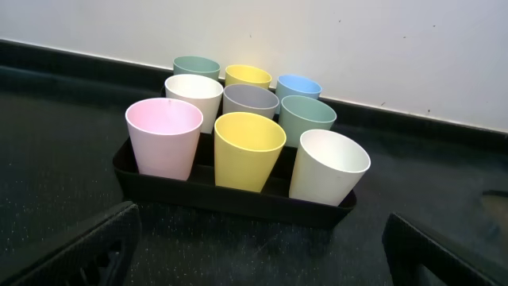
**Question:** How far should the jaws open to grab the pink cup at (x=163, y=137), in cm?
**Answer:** 6.8 cm.

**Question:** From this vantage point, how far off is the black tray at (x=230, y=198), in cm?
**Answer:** 27.2 cm.

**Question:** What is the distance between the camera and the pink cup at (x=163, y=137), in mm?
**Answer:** 238 mm.

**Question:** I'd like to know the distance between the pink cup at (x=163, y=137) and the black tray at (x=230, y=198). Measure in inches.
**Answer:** 3.7 in.

